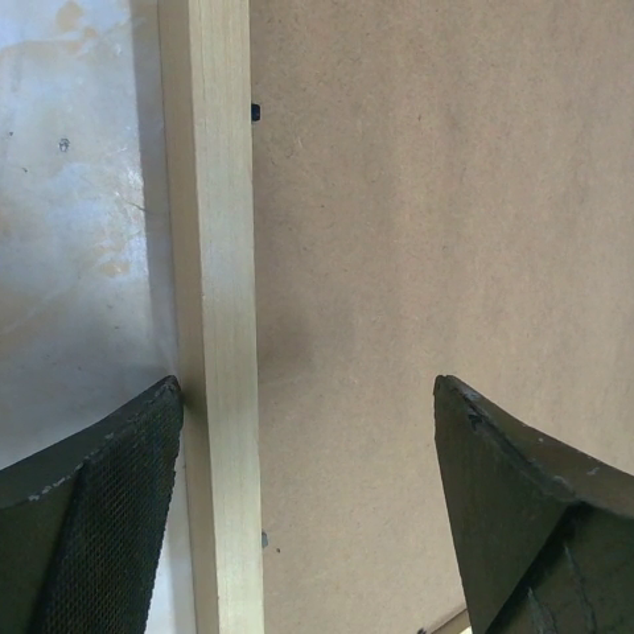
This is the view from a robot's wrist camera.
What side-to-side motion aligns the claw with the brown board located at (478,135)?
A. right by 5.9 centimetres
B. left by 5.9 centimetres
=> A. right by 5.9 centimetres
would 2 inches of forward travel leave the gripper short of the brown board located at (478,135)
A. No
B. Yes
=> B. Yes
